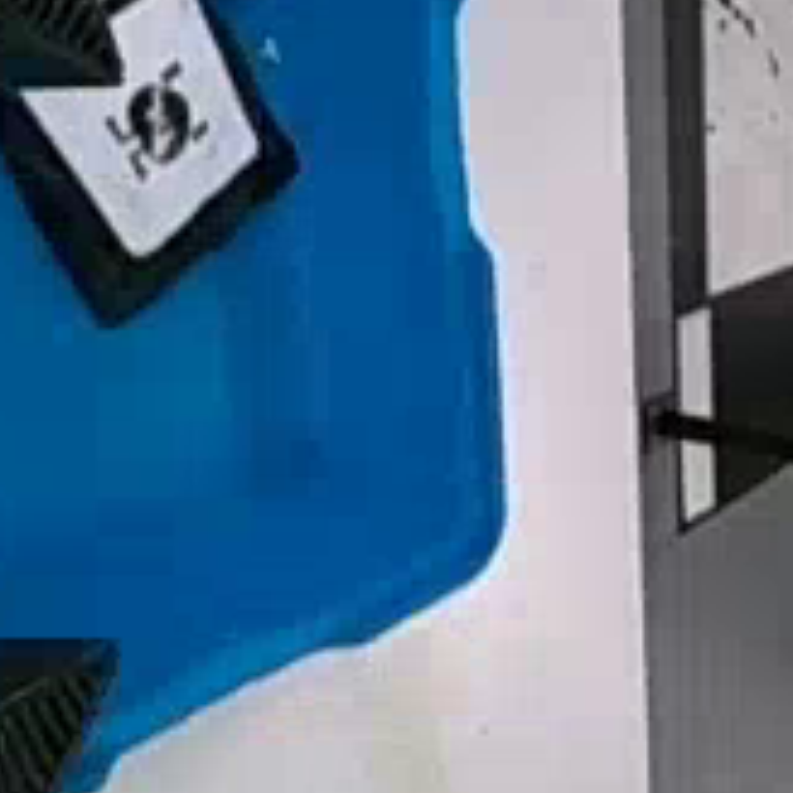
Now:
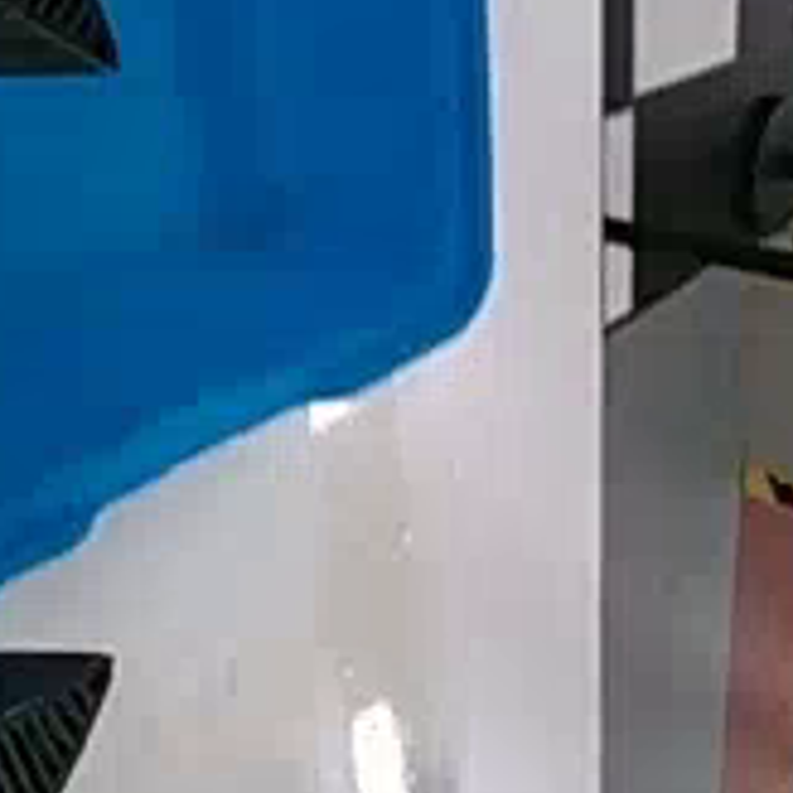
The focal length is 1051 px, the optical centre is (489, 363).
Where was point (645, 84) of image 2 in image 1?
[719, 285]
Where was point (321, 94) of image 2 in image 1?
[351, 357]
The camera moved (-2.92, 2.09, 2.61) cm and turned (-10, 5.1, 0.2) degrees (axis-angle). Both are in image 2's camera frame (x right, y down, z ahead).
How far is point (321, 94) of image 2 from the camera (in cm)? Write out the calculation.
Match in image 1: (351, 357)
Lens distortion: small
Corrected for the turn = (351, 357) rotated by (10, -5.1, -0.2) degrees = (251, 170)
Shift in y = 170 - 94 = 76 px
Pixels from centre = 170 - 363 = -193 px
Depth = (focal length · move down - pixels from centre · move ahead) / shift = (1051 · 2.09 - (-193) · 2.61) / 76 = (2196.59 - (-503.73)) / 76 = 2700.32 / 76 = 35.5 cm
